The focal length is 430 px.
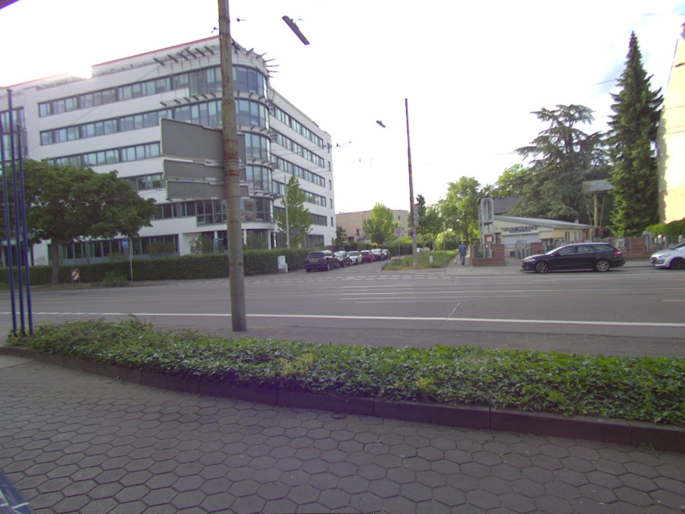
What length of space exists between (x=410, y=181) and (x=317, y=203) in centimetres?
3714

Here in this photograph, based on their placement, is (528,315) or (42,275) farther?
(42,275)

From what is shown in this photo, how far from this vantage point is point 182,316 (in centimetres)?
1307

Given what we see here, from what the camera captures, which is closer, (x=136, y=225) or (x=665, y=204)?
(x=136, y=225)

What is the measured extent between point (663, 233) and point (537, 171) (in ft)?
144

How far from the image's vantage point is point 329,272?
3391 centimetres

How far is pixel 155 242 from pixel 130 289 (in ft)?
55.4

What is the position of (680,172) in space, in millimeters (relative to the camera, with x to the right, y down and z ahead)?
(26067, -6321, 34119)

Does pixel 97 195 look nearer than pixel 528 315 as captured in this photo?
No

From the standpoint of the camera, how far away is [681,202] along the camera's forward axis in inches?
1350

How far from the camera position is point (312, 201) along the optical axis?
212ft

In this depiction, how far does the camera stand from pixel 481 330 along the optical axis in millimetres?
8995

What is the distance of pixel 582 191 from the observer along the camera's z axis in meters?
67.4

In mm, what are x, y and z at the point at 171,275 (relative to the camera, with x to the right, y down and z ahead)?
(-13412, 1415, 32786)

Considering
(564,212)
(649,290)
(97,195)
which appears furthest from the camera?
(564,212)

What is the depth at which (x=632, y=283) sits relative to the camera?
1534 cm

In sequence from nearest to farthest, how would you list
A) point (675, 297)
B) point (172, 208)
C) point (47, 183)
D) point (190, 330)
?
point (190, 330)
point (675, 297)
point (47, 183)
point (172, 208)

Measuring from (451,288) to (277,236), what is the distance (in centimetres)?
3680

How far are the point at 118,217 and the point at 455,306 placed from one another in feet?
86.9

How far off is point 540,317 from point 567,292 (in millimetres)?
4262

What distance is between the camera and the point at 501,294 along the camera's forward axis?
14.1 metres

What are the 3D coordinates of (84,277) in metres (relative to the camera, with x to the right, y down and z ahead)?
(-21.95, 1.68, 35.32)

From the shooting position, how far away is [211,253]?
38234 millimetres
